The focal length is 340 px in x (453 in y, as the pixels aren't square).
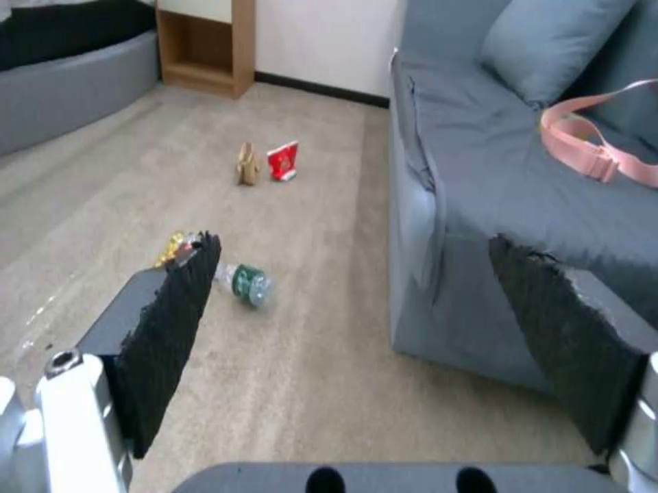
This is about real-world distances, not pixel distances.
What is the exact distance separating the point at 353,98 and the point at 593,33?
122.4 centimetres

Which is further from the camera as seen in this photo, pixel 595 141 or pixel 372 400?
pixel 595 141

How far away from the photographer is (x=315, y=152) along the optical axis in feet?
4.79

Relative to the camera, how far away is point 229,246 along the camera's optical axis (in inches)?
36.84

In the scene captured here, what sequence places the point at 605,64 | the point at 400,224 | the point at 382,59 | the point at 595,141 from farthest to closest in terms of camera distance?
the point at 382,59 > the point at 605,64 > the point at 595,141 > the point at 400,224

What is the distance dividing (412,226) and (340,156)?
0.90m

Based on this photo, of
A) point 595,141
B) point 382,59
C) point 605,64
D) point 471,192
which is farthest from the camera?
point 382,59

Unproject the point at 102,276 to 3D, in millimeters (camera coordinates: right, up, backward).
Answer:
(-548, -52, -793)

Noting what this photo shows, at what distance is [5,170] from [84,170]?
207mm

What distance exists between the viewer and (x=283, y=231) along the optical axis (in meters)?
1.02

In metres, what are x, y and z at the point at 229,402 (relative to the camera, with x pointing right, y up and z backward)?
(-0.191, -0.221, -0.630)

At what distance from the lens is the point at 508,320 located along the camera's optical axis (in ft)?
1.89

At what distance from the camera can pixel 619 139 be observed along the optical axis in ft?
3.11

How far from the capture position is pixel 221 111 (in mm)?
1620

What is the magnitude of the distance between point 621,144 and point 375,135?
1000 mm

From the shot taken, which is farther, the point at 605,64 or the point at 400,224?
the point at 605,64

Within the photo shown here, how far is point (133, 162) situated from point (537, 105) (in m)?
1.39

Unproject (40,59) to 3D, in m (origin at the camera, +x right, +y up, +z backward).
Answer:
(-0.998, 0.486, -1.137)

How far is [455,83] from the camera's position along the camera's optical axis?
1.18 metres

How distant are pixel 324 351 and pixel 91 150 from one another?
1044 mm

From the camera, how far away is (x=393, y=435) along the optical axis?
0.64 metres

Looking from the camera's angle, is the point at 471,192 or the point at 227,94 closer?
the point at 471,192

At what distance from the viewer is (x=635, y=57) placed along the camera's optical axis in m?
0.98
